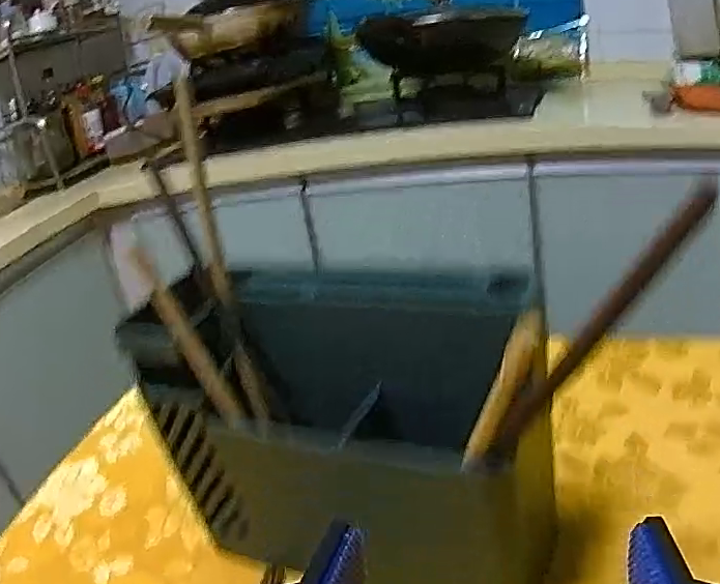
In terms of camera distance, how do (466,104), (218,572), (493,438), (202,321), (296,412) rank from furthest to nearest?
(466,104)
(218,572)
(296,412)
(202,321)
(493,438)

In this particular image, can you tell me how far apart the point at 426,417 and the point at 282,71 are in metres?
1.00

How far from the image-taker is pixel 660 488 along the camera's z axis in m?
0.34

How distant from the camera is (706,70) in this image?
1.10 metres

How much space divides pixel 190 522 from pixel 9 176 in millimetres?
1241

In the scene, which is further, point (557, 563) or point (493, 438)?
point (557, 563)

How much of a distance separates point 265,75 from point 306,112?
18.6 centimetres

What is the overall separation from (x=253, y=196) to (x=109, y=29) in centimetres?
85.3

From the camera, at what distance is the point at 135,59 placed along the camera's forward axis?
1618mm

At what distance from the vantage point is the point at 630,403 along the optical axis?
0.43 metres

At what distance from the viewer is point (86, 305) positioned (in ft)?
3.76

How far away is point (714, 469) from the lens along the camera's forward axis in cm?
34.5

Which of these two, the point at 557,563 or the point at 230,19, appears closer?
the point at 557,563

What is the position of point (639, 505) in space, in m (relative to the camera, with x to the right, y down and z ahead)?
(0.164, 0.126, 0.336)

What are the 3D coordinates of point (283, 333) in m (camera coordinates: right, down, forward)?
(-0.038, 0.020, 0.317)

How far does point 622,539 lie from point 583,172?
676 mm

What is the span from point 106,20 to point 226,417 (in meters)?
1.52

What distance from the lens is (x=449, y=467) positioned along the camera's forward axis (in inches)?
9.61

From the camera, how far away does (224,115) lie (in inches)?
49.84

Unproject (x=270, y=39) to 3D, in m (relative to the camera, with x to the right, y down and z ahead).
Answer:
(-0.194, -0.503, 1.203)

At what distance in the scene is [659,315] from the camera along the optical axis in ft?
3.09

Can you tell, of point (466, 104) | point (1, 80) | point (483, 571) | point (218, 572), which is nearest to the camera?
point (483, 571)

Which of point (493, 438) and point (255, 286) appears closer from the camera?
point (493, 438)
